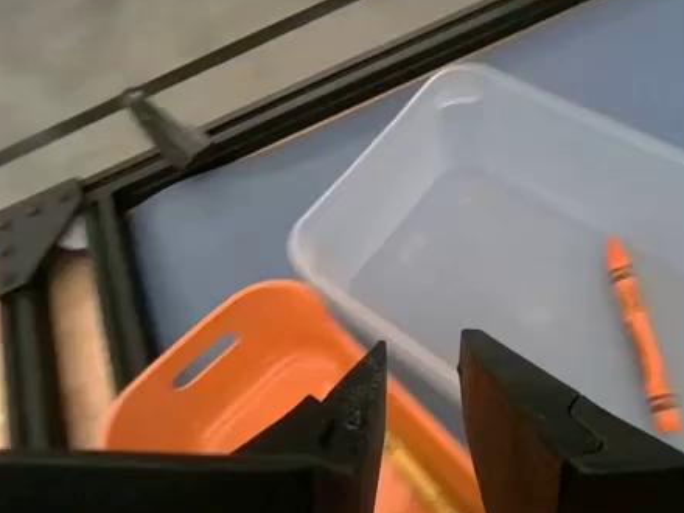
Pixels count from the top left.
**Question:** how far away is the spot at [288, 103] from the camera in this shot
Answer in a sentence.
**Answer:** The spot at [288, 103] lies at roughly 32.0 cm from the camera.

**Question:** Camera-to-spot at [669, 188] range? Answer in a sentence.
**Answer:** The range from the camera to the spot at [669, 188] is 20.2 cm.

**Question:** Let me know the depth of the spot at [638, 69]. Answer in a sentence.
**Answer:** As far as I can tell, the spot at [638, 69] is 29.7 cm from the camera.

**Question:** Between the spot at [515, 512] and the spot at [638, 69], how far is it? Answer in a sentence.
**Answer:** The distance from the spot at [638, 69] to the spot at [515, 512] is 31.2 cm.

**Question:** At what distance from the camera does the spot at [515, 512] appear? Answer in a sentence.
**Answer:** Along the camera's viewing axis, the spot at [515, 512] is 7.1 cm out.

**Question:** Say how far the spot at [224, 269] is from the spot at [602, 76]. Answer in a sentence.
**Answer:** The spot at [602, 76] lies at a distance from the spot at [224, 269] of about 25.3 cm.

